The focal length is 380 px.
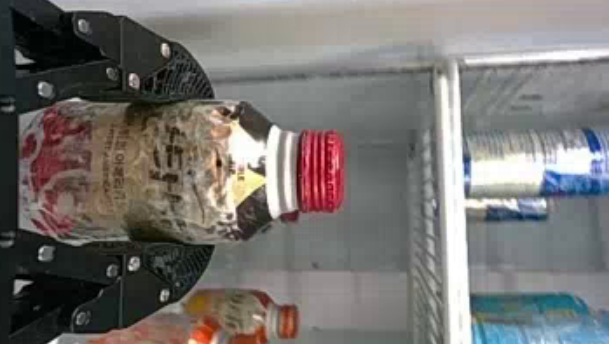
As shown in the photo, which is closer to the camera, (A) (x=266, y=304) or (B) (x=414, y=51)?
(B) (x=414, y=51)

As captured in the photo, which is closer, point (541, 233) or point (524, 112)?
point (524, 112)

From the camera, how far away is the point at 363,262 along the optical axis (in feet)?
1.888

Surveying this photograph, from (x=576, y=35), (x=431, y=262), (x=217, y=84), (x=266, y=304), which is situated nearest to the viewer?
(x=576, y=35)

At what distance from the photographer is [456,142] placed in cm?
22.7

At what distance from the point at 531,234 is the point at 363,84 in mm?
391

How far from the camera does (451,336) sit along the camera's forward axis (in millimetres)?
214

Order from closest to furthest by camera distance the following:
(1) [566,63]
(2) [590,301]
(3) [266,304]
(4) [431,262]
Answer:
(1) [566,63] < (4) [431,262] < (3) [266,304] < (2) [590,301]

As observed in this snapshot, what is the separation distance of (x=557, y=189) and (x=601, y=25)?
0.108m

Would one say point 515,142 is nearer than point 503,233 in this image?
Yes

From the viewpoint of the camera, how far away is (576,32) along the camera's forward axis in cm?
22.7

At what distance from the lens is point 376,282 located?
0.552 m

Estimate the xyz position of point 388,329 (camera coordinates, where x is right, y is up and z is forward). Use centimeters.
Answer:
(12.2, -22.8, 54.0)

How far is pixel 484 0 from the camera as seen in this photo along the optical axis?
20.2 cm

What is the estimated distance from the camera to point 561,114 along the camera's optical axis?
1.283 ft

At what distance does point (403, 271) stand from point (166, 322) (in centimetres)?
35.0

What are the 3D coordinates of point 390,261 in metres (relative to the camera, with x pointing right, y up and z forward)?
(0.130, -0.135, 0.566)

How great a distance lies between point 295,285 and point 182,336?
290mm

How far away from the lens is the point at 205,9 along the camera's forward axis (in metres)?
0.225

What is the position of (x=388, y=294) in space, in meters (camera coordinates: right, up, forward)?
(0.123, -0.179, 0.546)

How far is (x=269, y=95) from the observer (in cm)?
35.2

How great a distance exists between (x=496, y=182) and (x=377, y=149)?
1.084ft

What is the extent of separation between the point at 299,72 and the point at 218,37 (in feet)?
0.236
